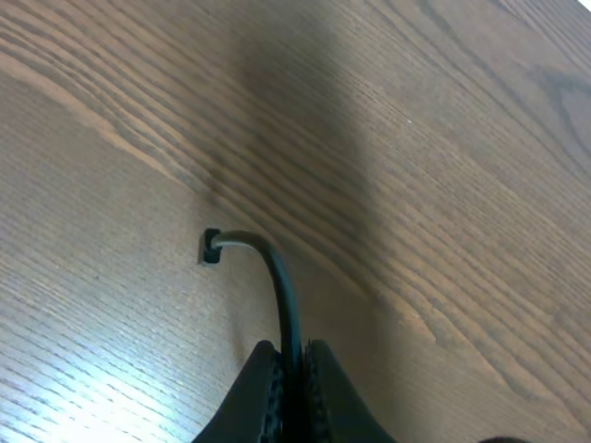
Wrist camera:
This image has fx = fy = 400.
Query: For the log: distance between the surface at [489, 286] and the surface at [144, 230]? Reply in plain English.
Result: The distance of the surface at [489, 286] from the surface at [144, 230] is about 256 mm.
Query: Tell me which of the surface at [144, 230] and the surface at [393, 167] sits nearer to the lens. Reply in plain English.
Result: Of the surface at [144, 230] and the surface at [393, 167], the shallower in depth is the surface at [144, 230].
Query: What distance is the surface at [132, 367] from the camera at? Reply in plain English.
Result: The camera is separated from the surface at [132, 367] by 232 mm.
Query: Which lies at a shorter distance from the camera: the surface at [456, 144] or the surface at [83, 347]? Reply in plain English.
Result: Out of the surface at [456, 144] and the surface at [83, 347], closest to the camera is the surface at [83, 347].
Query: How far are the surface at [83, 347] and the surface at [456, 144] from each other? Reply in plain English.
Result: The surface at [83, 347] and the surface at [456, 144] sit about 297 mm from each other.
